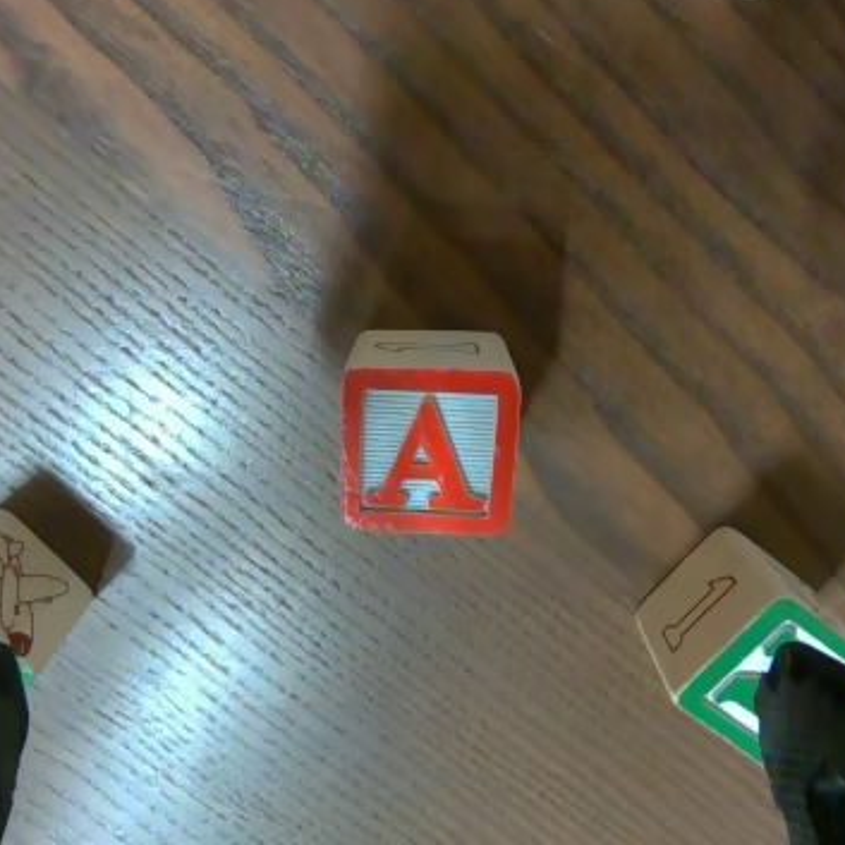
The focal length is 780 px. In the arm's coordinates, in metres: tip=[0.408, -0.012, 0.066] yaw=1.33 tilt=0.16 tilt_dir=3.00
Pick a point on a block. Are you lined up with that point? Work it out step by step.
Block: at (429, 381)
Where the gripper would land: (383, 531)
Error right in the picture ≈ 0.008 m
Error up in the picture ≈ 0.028 m
Picture right, in the arm's axes = (cos(yaw), sin(yaw)) = (cos(1.33), sin(1.33)) = (0.238, 0.971)
Picture up, in the arm's axes = (-sin(yaw), cos(yaw)) = (-0.971, 0.238)
Move = error right · picture right + error up · picture up = 0.008 · (0.238, 0.971) + 0.028 · (-0.971, 0.238) = (-0.025, 0.014) m
Goal = tip + move = (0.408, -0.012) + (-0.025, 0.014) = (0.383, 0.002) m
Distance to move = √((-0.025)² + 0.014²) = 0.029 m
Lined up (within 0.02 m)? 0.029 ≥ 0.02, so no
